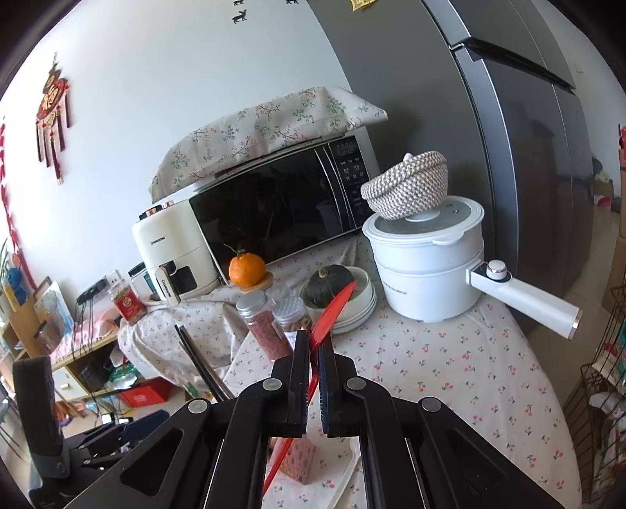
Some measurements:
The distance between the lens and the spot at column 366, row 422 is 6 cm.
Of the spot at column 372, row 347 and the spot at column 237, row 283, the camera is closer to the spot at column 372, row 347.
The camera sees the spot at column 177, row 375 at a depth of 65 cm.
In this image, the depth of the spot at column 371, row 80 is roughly 57 cm.
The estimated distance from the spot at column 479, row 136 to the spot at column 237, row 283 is 61 cm.
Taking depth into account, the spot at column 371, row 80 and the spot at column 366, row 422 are 85 cm apart.
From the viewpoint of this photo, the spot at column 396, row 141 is 65 cm away.
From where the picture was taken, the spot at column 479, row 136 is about 34 cm away.
